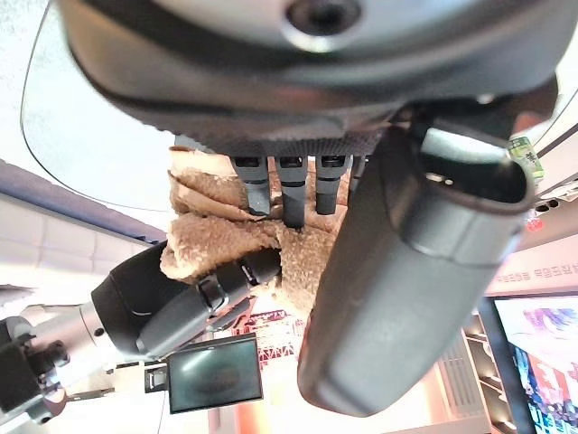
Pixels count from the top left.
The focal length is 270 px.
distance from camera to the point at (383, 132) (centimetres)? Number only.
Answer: 6.2
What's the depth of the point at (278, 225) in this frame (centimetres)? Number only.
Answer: 19.7
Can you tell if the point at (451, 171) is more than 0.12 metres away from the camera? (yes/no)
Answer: no
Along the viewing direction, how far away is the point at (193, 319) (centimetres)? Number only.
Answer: 18.6
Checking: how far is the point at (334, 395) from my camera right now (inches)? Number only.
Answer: 3.5
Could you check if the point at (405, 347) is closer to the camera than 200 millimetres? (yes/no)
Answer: yes
